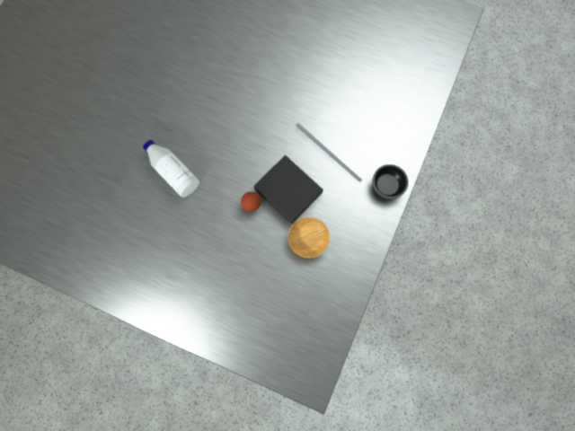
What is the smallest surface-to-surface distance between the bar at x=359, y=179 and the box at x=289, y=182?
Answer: 81 mm
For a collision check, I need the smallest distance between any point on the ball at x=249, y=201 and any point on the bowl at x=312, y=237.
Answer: 87 mm
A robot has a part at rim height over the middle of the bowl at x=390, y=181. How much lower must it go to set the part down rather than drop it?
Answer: 28 mm
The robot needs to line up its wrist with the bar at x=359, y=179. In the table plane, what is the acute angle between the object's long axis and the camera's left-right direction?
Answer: 44°
